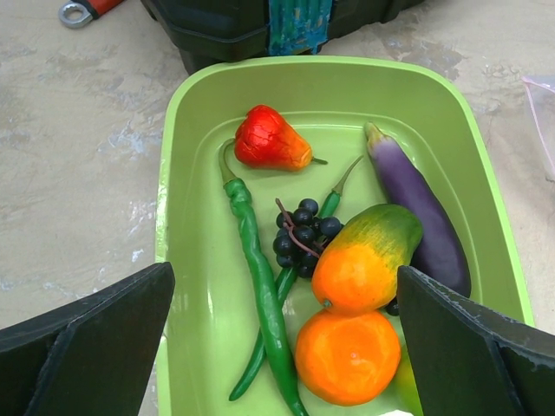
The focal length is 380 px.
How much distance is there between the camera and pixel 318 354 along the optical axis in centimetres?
28.0

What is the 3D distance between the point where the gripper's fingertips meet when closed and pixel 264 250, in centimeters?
21.2

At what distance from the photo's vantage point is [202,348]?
0.32m

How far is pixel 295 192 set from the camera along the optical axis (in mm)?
380

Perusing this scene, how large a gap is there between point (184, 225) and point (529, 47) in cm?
49.8

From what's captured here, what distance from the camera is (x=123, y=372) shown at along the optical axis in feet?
0.36

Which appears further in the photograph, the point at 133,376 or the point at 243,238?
the point at 243,238

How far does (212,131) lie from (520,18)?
45.5cm

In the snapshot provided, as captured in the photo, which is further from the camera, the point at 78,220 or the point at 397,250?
the point at 78,220

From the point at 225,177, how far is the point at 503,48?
0.40 m

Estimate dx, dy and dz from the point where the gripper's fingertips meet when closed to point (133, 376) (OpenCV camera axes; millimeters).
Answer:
(-46, 26, -33)

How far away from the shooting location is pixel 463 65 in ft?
1.49

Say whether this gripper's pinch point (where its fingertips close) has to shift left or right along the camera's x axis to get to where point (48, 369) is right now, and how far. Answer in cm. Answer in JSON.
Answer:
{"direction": "left", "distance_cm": 4.9}

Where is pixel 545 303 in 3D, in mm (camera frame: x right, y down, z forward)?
(275, 99, 364)

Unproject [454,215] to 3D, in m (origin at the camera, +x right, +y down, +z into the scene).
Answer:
(0.175, 0.007, 0.357)

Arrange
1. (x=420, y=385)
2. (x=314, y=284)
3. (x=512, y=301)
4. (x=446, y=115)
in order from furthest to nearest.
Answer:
(x=446, y=115) > (x=512, y=301) > (x=314, y=284) > (x=420, y=385)

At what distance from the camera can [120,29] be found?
1.416 feet

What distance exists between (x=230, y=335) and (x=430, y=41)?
42.3 cm

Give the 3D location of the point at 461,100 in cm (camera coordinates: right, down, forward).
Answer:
(17.3, -10.1, 33.9)

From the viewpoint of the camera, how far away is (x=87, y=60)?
0.42 m

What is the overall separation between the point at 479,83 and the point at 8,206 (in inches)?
20.89

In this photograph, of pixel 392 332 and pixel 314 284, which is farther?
pixel 392 332

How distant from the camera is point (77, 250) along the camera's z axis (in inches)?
13.79

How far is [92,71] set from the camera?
0.41 meters

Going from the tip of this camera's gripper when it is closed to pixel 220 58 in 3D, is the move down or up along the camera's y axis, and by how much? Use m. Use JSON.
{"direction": "up", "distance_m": 0.153}

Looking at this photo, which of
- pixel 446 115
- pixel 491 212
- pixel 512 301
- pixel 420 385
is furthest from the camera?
pixel 446 115

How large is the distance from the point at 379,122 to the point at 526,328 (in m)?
0.35
